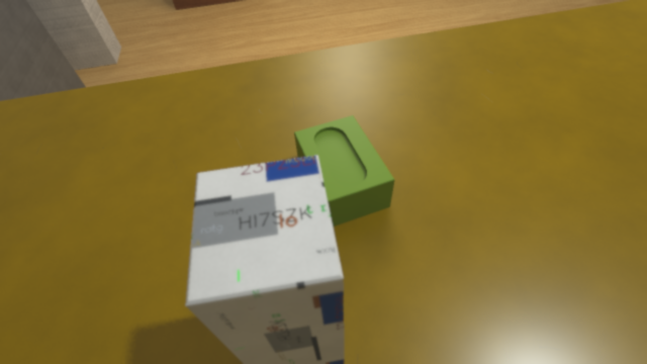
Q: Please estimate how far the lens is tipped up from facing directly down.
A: 39°
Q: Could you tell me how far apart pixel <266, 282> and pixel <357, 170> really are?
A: 15.2 centimeters
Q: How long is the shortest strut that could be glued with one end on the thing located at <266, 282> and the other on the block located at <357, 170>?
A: 4.3 centimeters
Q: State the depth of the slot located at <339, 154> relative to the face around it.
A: 0.3 centimeters
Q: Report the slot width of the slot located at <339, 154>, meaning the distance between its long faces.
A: 2.3 centimeters
